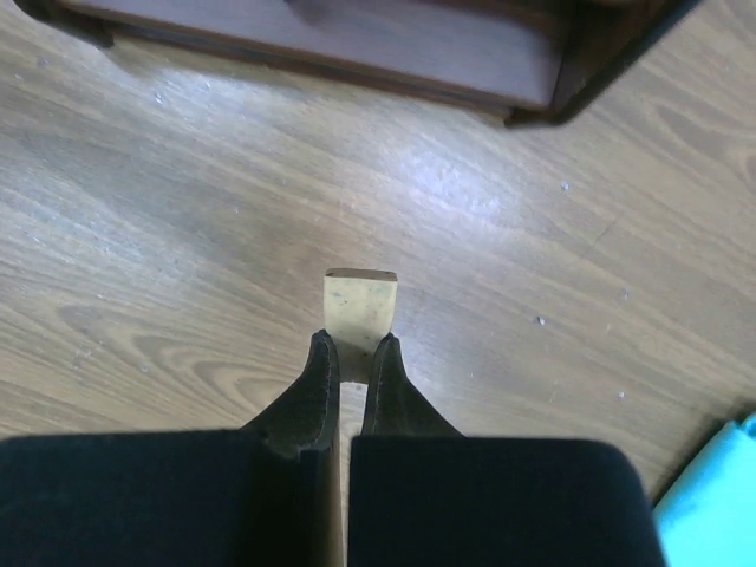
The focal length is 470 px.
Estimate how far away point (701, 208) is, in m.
0.23
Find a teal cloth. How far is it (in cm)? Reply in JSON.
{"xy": [723, 497], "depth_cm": 25.4}
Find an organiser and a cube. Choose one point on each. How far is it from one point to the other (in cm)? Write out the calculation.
Organiser: at (356, 40), depth ≈ 15.6 cm
Cube: at (360, 301), depth ≈ 13.9 cm
Gap across the image ≈ 8.8 cm
Depth gap = 15.6 - 13.9 = 1.7 cm
Straight-line distance = sqrt(gap across the image^2 + depth gap^2) = sqrt(8.8^2 + 1.7^2) = 9.0 cm
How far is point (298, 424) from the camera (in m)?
0.08
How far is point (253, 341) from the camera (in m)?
0.23
